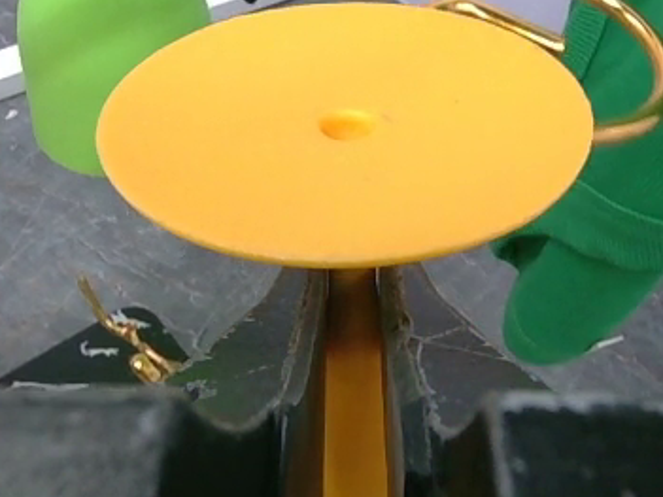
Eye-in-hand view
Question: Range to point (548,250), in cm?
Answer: approximately 26.4 cm

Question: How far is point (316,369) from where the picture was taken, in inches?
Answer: approximately 3.8 in

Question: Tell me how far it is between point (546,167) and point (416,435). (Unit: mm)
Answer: approximately 49 mm

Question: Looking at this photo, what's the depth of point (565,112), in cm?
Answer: approximately 11.1 cm

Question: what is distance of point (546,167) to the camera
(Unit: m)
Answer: approximately 0.101 m

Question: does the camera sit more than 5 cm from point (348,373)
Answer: yep

